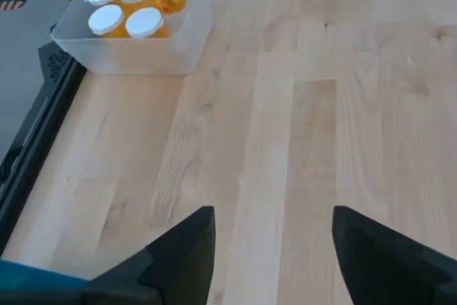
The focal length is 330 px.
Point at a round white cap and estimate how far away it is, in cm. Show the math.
Position in the image: (145, 21)
Endpoints: (128, 33), (160, 12)
Apparent size = sqrt((160 - 128)**2 + (33 - 12)**2) = 38 px
Actual size ~ 4.4 cm
Depth = focal length * actual size / apparent size = 330 * 4.4 / 38 = 38.2 cm
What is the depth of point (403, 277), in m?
0.066
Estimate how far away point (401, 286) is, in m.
0.068
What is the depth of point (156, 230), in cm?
32.7
